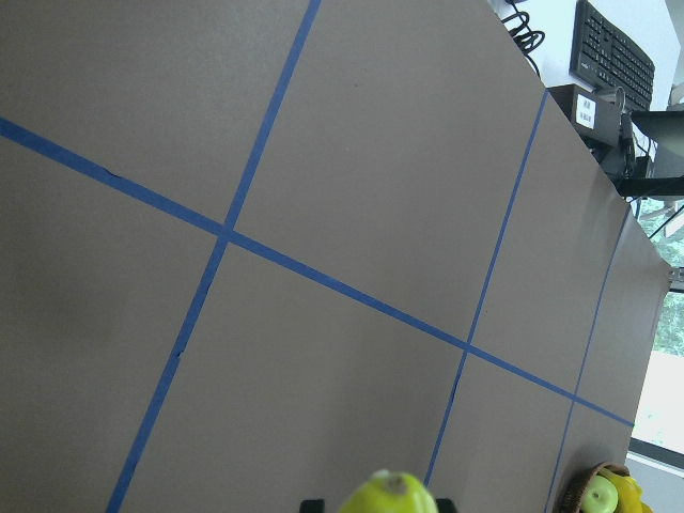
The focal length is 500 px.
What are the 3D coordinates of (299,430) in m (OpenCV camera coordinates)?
(-0.041, 0.166, 0.480)

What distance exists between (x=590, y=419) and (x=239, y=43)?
96.1cm

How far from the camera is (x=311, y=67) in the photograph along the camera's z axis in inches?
17.47

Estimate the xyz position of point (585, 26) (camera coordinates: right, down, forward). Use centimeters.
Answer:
(48.5, -46.4, 98.6)

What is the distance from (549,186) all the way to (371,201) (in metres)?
0.390

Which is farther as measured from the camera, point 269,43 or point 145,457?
point 269,43

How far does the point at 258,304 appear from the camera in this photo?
0.433 metres

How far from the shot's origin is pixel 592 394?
976mm

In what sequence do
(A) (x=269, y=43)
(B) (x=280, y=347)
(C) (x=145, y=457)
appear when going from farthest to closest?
(B) (x=280, y=347) > (A) (x=269, y=43) > (C) (x=145, y=457)

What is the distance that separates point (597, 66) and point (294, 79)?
34.20 inches

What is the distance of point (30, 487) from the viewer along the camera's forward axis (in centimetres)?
32.8

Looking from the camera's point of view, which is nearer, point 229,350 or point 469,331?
point 229,350

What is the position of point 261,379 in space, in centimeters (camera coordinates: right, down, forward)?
(-7.2, 10.8, 44.3)

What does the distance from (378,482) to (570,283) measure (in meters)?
0.795

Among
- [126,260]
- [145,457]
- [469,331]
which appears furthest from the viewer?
[469,331]

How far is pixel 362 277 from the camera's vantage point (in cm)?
51.5

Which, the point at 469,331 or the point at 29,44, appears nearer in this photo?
the point at 29,44

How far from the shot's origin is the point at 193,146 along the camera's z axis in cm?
37.9

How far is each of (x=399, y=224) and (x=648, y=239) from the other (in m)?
0.831

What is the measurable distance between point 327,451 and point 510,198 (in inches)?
16.53

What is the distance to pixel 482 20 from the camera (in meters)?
0.605

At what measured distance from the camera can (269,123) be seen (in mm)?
421

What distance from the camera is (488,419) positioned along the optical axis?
718mm
